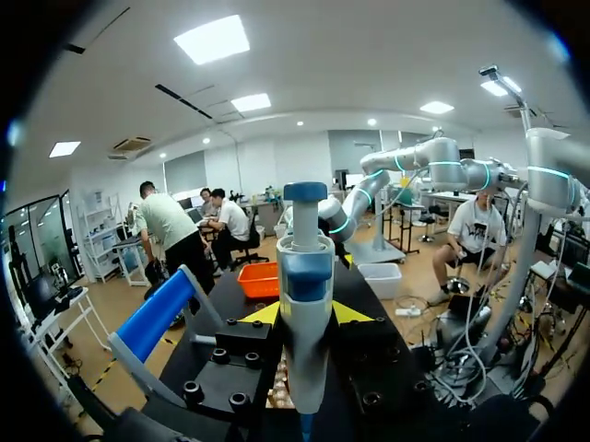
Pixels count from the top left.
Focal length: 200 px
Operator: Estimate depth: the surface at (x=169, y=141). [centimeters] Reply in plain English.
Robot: The distance between the lens and the surface at (x=169, y=141) is 328.0 centimeters.
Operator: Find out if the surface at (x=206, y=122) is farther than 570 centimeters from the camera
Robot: Nope
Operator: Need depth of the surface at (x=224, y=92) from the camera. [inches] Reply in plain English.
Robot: The estimated depth of the surface at (x=224, y=92) from the camera is 83.6 inches.
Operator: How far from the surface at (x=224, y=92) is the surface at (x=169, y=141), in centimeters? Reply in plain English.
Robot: The surface at (x=169, y=141) and the surface at (x=224, y=92) sit about 221.5 centimeters from each other.
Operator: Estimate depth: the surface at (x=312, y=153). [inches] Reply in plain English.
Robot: The camera sees the surface at (x=312, y=153) at a depth of 208.3 inches.
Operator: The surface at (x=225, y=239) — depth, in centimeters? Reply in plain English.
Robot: The camera sees the surface at (x=225, y=239) at a depth of 255.3 centimeters.
